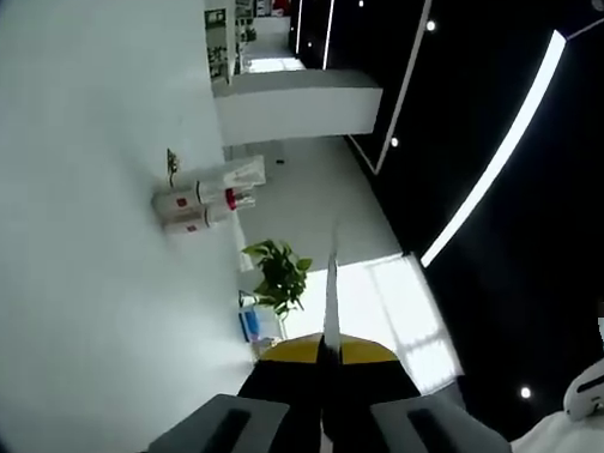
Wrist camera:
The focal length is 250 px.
the green potted plant at (279,275) depth from viewpoint ... 1.22 m.
